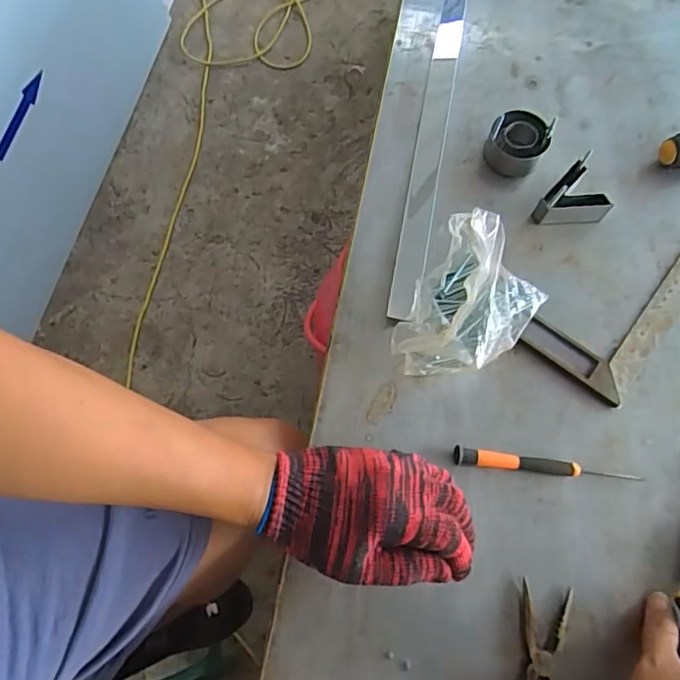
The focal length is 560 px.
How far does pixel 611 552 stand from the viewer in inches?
16.67

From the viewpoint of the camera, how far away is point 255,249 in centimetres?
135.5

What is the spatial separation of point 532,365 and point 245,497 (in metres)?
0.261

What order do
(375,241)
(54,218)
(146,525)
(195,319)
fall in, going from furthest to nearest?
(54,218)
(195,319)
(375,241)
(146,525)

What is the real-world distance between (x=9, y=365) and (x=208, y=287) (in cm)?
105.5

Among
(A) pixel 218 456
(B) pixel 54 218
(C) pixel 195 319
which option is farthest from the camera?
(B) pixel 54 218

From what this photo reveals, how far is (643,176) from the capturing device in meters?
0.541

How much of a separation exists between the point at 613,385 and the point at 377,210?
0.257m

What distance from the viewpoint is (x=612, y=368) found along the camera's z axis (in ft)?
1.524

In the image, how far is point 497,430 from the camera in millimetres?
453

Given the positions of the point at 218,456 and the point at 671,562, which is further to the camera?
the point at 671,562

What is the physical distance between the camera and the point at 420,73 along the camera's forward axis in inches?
22.42

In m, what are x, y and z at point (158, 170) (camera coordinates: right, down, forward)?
(-0.463, -0.433, 1.425)

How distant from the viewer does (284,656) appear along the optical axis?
1.305 feet

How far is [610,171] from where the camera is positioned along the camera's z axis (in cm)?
53.6

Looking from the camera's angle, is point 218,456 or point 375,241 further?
point 375,241

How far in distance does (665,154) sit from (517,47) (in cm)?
18.9

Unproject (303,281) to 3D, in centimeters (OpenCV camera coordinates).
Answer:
(-8.7, -13.8, 132.4)

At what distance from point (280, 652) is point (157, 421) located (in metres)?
0.193

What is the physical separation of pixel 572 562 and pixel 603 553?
26 mm

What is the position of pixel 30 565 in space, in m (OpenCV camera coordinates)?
(-0.213, 0.155, 0.385)

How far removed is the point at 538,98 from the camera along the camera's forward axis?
0.563 meters

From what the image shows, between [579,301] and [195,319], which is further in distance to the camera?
[195,319]
